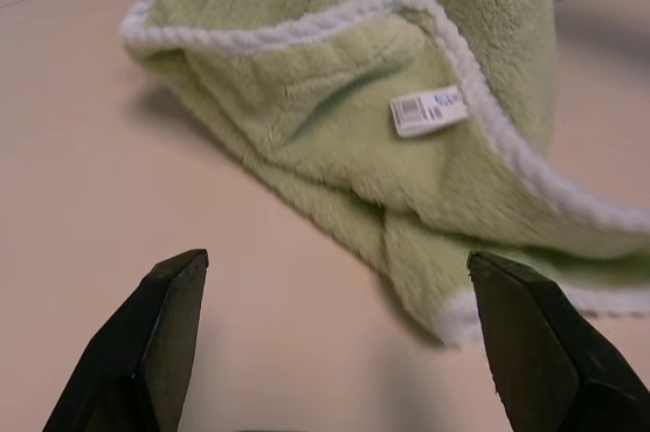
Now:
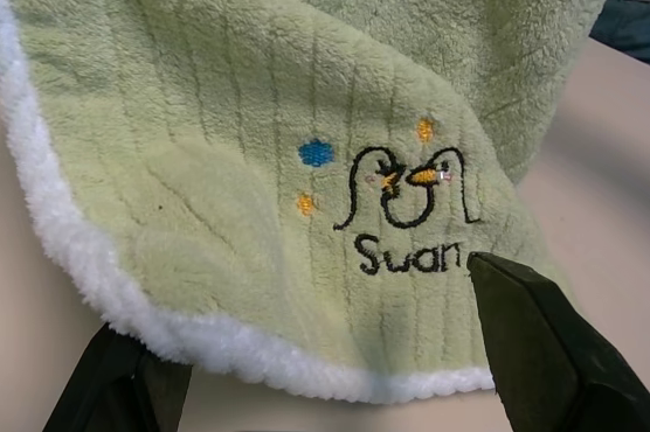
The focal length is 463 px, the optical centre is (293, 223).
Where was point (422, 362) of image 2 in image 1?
hidden
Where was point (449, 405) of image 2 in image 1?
hidden
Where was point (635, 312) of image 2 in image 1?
out of view
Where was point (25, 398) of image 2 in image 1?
hidden
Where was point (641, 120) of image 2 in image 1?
out of view
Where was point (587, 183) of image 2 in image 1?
out of view
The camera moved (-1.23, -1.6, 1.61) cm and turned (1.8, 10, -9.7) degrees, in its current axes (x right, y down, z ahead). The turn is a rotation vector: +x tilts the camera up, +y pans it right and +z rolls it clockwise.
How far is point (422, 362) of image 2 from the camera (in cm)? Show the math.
In image 1: hidden, so can't triangulate
Depth by eye ~ 17.7 cm
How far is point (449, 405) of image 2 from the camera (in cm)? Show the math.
In image 1: hidden, so can't triangulate
Depth by eye ~ 18.2 cm
